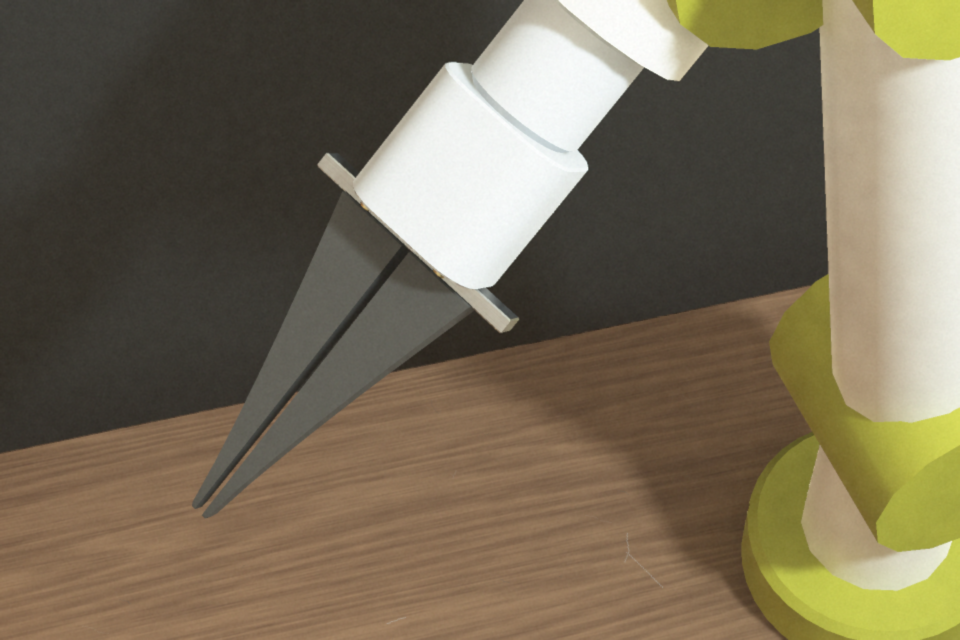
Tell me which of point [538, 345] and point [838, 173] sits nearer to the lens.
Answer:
Point [838, 173].
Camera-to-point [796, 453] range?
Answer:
1129 mm.
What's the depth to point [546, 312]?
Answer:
1293 mm.
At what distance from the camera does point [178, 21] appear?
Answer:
1038 mm.
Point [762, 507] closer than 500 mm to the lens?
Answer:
No.
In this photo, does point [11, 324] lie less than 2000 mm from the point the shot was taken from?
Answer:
Yes.
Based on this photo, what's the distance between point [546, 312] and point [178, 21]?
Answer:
328 mm.
